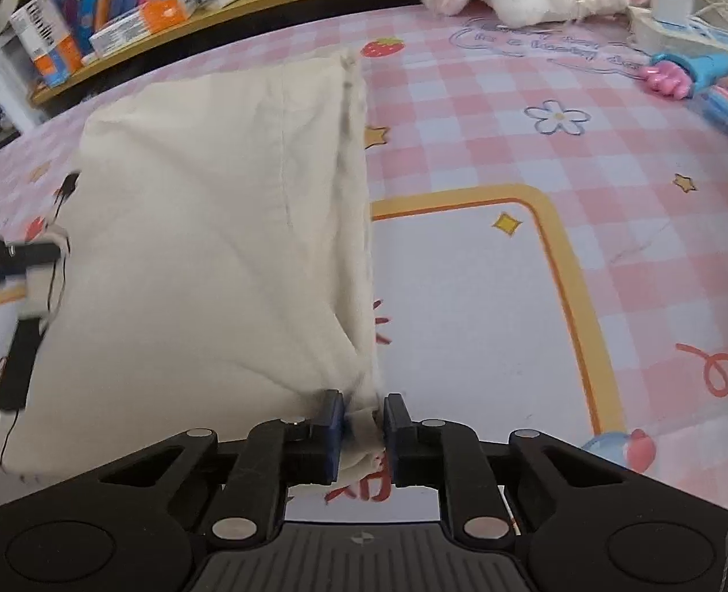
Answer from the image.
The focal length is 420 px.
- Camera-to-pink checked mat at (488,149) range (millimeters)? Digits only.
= 239
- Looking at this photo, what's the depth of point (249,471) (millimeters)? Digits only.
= 74
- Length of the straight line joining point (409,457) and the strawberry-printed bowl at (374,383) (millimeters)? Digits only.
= Strawberry-printed bowl not found.
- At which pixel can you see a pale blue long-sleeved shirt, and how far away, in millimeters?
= Not in frame.
